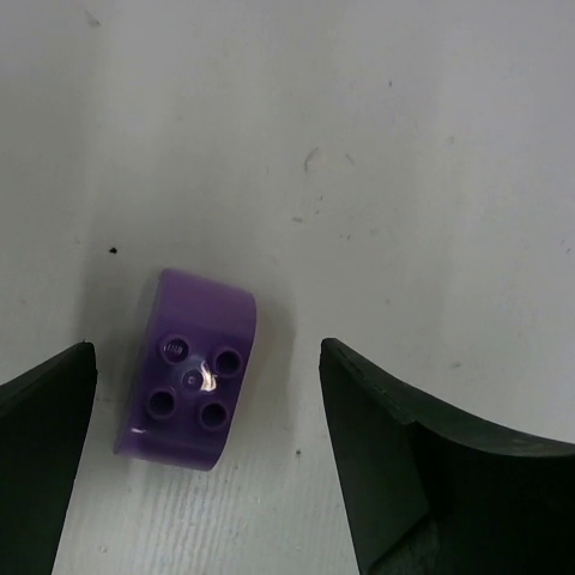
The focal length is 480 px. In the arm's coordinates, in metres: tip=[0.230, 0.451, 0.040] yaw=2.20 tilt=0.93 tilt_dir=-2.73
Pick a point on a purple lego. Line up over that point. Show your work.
Purple lego: pixel (201, 328)
Where the gripper would land: (207, 352)
Gap right in the picture ≈ -0.003 m
Gap up in the picture ≈ 0.008 m
Picture right, in the arm's axes = (cos(yaw), sin(yaw)) = (cos(2.20), sin(2.20)) = (-0.589, 0.808)
Picture up, in the arm's axes = (-sin(yaw), cos(yaw)) = (-0.808, -0.589)
Move = gap right × picture right + gap up × picture up = -0.003 × (-0.589, 0.808) + 0.008 × (-0.808, -0.589) = (-0.005, -0.007) m
New position = tip + move = (0.230, 0.451) + (-0.005, -0.007) = (0.225, 0.444) m
Length of the move = √((-0.005)² + (-0.007)²) = 0.009 m
Already lined up (within 0.02 m)? 0.009 < 0.02, so yes
